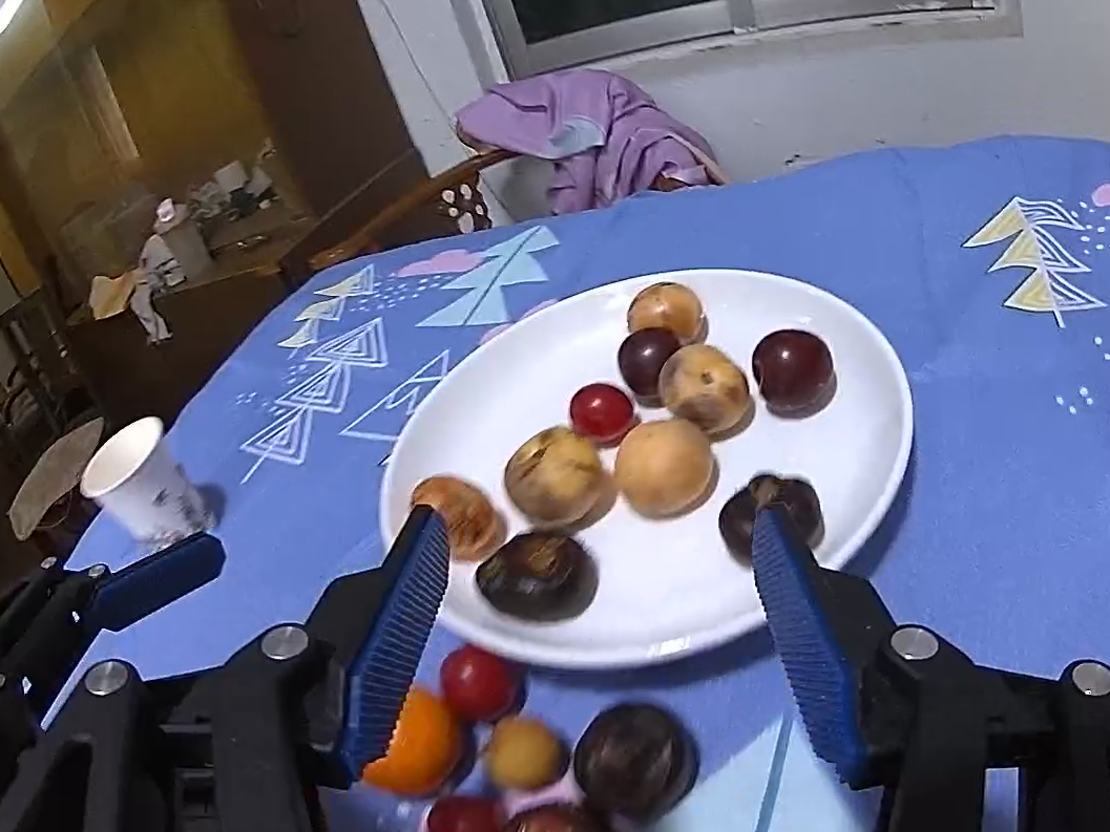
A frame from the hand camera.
the round tan fruit near column 666, row 464 width: 1.7 in.
farther from lens, the purple garment or the orange near column 427, row 743: The purple garment.
estimated depth of the white plate: 9.8 in.
the round tan fruit near column 666, row 464 z distance from camera: 10.7 in.
